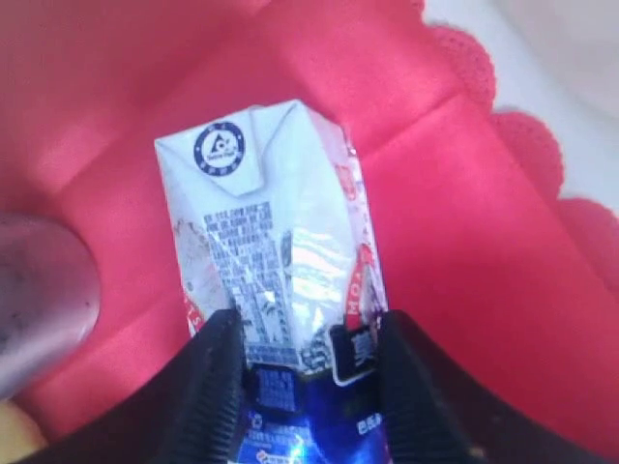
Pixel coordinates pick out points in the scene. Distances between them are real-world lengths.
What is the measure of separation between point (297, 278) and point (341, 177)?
0.093 ft

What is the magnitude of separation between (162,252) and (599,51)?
0.475ft

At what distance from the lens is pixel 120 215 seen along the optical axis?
0.16m

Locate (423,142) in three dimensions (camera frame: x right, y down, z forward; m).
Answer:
(0.035, -0.022, 0.146)

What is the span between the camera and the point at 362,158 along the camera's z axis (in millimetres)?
149

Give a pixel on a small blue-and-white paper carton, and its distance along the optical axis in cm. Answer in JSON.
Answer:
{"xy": [275, 241], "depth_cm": 10.3}

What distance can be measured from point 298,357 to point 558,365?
0.299ft

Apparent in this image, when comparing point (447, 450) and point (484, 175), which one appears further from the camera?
point (484, 175)

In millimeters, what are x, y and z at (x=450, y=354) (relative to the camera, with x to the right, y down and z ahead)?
(44, 44, 150)

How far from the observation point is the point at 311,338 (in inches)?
4.02

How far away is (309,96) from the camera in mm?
149

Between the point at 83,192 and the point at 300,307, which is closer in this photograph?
the point at 300,307

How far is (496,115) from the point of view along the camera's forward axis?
14.5cm

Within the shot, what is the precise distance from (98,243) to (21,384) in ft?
0.16

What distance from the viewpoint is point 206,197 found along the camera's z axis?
10.8 centimetres

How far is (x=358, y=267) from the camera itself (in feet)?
0.36

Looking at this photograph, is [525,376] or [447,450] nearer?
[447,450]

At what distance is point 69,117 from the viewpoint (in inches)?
6.33
